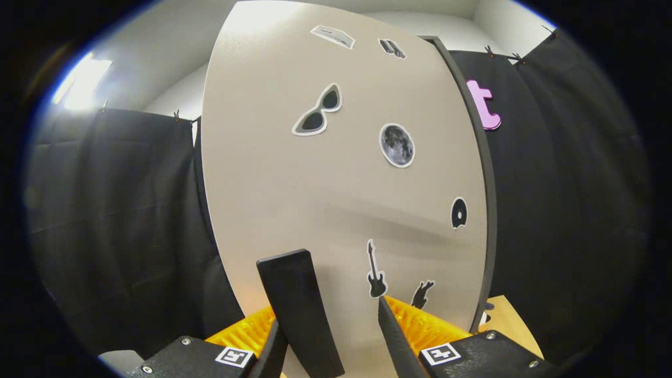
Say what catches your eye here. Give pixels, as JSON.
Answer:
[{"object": "pale wooden tabletop", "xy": [511, 324]}]

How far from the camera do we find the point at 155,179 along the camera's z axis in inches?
31.79

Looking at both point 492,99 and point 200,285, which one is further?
point 200,285

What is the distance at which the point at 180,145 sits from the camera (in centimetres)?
99.9

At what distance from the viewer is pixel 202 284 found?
0.872 m

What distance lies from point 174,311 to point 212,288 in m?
0.284

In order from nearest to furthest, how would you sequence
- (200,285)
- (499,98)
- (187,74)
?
(499,98)
(200,285)
(187,74)

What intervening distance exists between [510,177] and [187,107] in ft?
6.447

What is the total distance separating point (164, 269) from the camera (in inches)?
28.62

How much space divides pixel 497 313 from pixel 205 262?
54.59 inches

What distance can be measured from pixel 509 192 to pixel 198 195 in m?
1.513

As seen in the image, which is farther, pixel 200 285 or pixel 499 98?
pixel 200 285

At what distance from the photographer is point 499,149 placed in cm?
69.8

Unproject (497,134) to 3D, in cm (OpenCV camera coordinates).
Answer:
(67.7, -28.7, 69.5)

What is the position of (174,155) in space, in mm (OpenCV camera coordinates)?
(-897, -247, 944)

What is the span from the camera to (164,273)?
718mm

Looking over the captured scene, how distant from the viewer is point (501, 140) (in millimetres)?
690

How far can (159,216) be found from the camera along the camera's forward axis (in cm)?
79.4
